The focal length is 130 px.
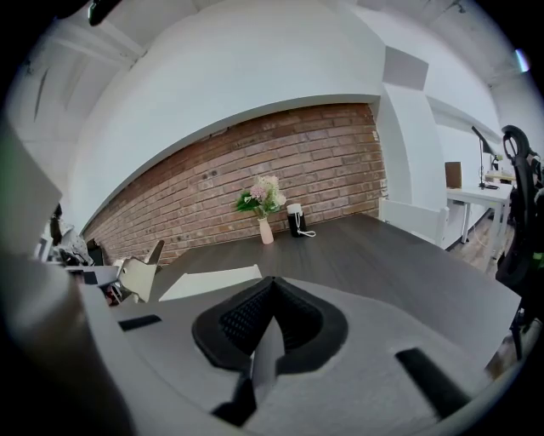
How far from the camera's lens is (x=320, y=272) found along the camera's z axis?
0.339 meters

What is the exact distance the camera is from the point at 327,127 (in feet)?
2.056

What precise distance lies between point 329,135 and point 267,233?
0.650 m

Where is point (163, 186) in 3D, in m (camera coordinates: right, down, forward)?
(-0.814, -0.203, 0.768)

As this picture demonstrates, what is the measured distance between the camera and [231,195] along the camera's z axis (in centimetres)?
74.8

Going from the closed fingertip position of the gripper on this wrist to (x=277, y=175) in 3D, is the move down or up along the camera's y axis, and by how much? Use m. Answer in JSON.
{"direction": "up", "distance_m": 0.266}

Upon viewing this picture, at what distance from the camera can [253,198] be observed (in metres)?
0.531

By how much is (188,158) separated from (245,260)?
739 mm

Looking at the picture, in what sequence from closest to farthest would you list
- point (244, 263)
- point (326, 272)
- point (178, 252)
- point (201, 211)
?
point (326, 272), point (244, 263), point (201, 211), point (178, 252)

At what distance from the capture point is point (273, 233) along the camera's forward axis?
0.752 meters

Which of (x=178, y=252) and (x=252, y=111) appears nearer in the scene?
(x=252, y=111)

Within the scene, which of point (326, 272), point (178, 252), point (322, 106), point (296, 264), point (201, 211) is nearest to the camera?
point (326, 272)

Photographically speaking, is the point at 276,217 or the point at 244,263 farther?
the point at 276,217

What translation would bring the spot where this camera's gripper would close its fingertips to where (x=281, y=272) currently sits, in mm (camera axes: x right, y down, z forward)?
(34, 136, 285)

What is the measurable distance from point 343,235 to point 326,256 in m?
0.169

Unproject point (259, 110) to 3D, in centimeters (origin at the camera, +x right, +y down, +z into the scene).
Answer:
(-6.9, -51.6, 53.9)

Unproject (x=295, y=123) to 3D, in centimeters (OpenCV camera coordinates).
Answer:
(12.5, -51.0, 63.8)

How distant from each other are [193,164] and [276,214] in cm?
62.7

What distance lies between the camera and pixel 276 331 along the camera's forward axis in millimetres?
200

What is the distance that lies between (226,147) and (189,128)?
236 mm

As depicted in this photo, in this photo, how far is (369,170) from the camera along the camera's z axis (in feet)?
2.152

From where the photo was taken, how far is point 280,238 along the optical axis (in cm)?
65.1

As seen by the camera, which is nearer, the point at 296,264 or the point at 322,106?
the point at 296,264

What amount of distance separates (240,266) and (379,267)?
46.8cm

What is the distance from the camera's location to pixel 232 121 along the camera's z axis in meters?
0.579

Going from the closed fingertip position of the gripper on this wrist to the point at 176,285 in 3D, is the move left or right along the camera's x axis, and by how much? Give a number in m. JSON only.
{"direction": "left", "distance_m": 0.263}

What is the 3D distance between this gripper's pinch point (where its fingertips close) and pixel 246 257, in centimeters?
47.4
